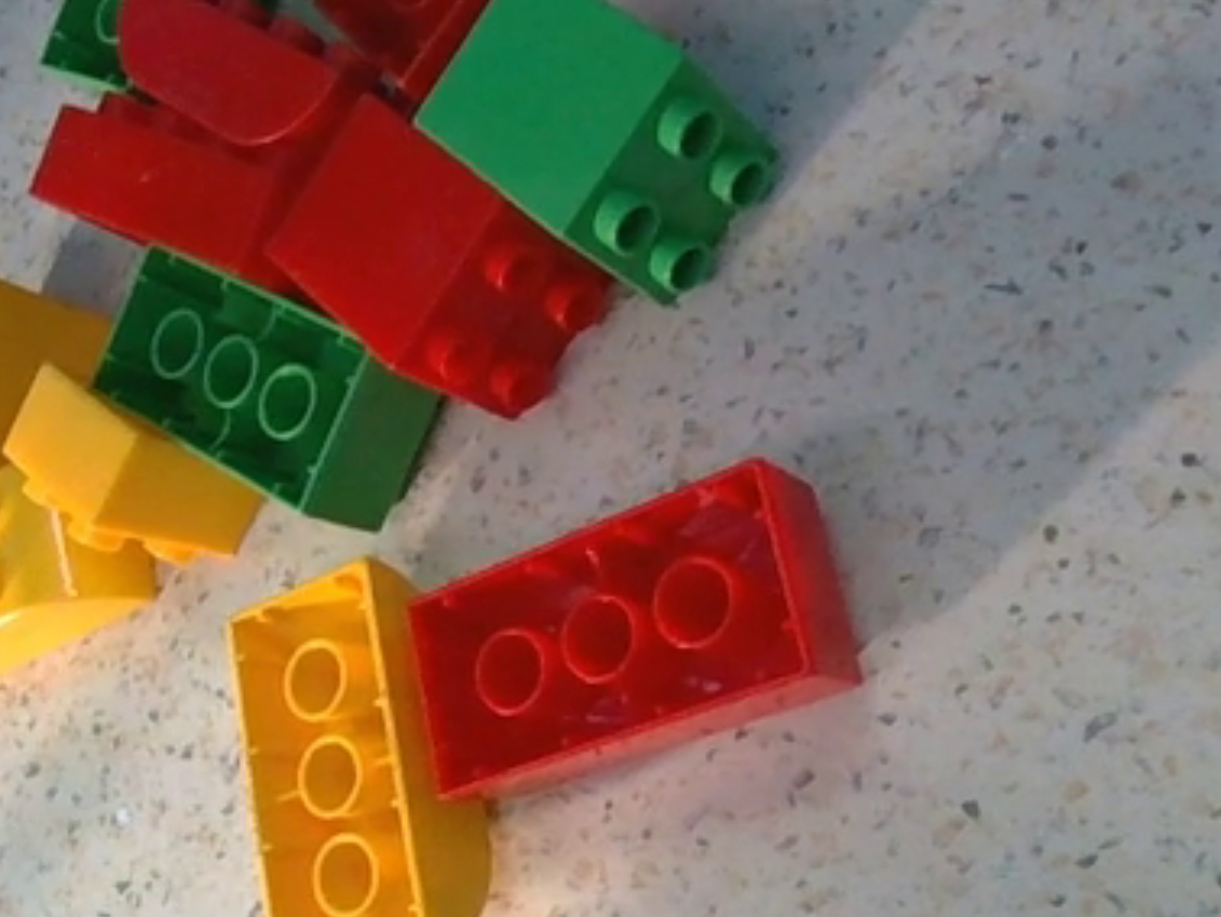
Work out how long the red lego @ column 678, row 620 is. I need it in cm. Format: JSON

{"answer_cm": 6.6}

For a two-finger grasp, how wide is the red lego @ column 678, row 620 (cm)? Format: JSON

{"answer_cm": 3.3}

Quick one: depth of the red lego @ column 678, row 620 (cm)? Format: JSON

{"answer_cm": 17.9}

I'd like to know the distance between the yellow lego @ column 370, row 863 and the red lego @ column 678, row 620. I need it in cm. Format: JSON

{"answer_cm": 6.6}

